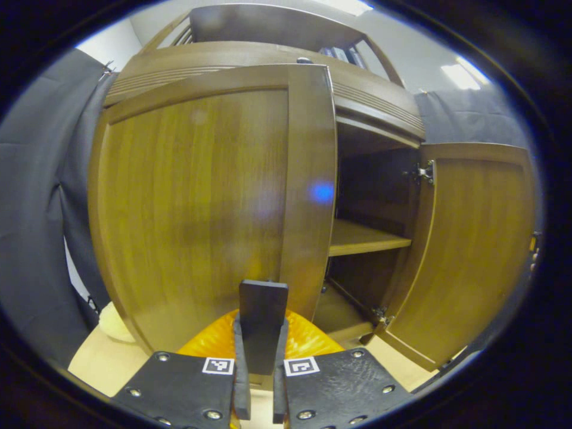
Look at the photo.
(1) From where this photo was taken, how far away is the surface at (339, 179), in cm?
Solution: 65.8 cm
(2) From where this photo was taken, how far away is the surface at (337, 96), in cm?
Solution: 24.0 cm
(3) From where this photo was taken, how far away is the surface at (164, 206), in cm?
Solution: 14.1 cm
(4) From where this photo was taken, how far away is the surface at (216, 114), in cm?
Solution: 12.9 cm
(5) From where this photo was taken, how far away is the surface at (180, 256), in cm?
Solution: 15.2 cm
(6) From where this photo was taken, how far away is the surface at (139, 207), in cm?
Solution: 13.9 cm
